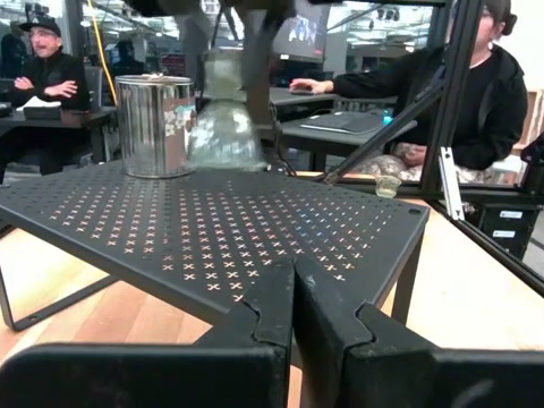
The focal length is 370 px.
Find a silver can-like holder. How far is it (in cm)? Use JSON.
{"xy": [155, 125], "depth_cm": 34.3}
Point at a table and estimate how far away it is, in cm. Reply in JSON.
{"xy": [342, 138], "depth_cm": 119.8}
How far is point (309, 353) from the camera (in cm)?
8.1
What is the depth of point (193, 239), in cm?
22.4
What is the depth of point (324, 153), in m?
1.21
